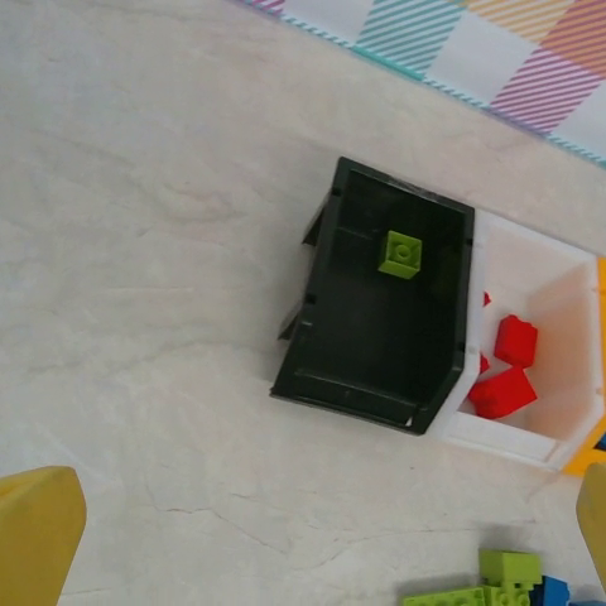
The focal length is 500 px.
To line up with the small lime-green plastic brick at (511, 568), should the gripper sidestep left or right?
Right

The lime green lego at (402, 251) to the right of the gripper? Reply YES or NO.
YES

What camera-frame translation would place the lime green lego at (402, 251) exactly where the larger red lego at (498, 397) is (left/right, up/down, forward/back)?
Right 7.1 cm, then down 12.0 cm, then back 4.0 cm

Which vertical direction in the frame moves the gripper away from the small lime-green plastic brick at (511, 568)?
Up

